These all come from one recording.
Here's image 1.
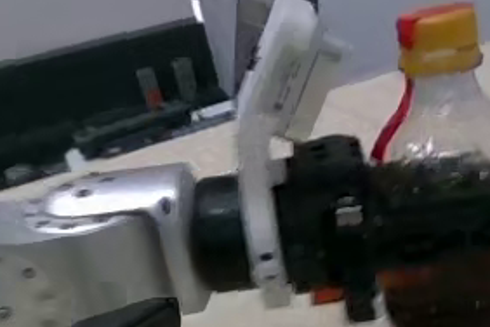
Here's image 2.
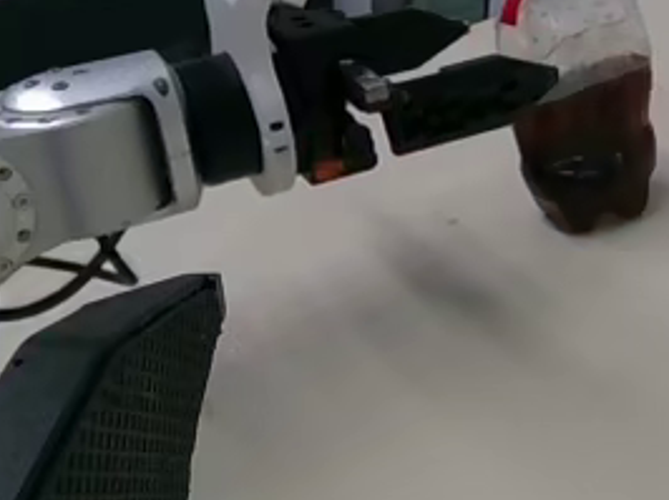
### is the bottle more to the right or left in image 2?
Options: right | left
right

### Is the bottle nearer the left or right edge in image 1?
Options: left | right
right

